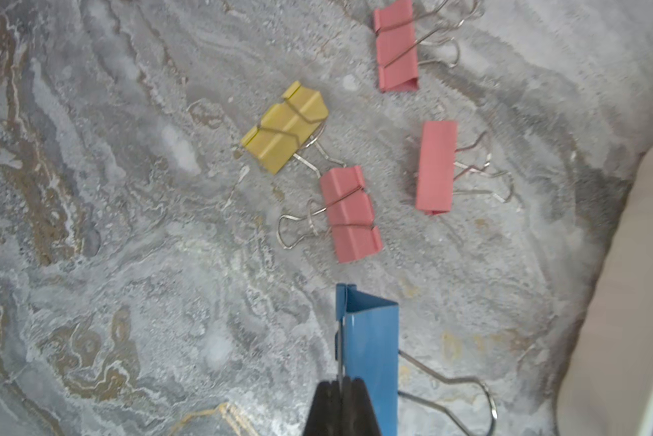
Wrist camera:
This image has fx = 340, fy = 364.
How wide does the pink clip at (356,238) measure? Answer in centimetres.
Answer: It's about 2.8 centimetres across.
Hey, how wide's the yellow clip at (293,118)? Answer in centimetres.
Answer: That'd be about 2.9 centimetres.
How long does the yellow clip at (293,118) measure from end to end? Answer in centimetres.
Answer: Somewhere around 5.0 centimetres.
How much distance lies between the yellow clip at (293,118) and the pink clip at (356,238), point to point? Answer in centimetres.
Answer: Estimated: 7.2 centimetres.
